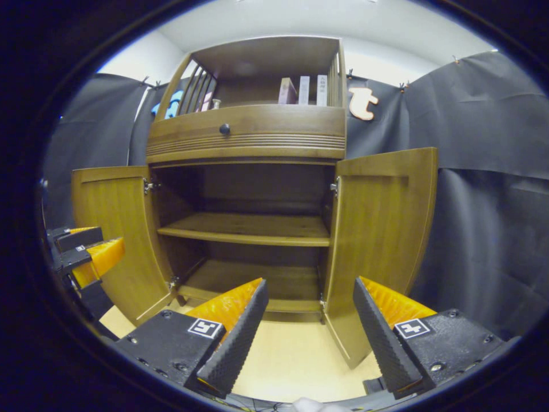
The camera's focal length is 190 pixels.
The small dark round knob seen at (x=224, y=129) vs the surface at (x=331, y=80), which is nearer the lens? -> Pretty sure it's the small dark round knob seen at (x=224, y=129).
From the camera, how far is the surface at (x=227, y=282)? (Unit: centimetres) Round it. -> Looks like 68cm.
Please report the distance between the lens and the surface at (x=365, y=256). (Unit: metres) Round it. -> Estimated at 0.25m.
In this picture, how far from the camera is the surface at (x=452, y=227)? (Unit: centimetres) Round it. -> 51cm or so.
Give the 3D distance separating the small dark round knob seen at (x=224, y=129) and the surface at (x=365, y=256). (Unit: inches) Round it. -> About 16in apart.
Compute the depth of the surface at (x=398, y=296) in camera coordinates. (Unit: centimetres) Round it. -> I'd say 9cm.
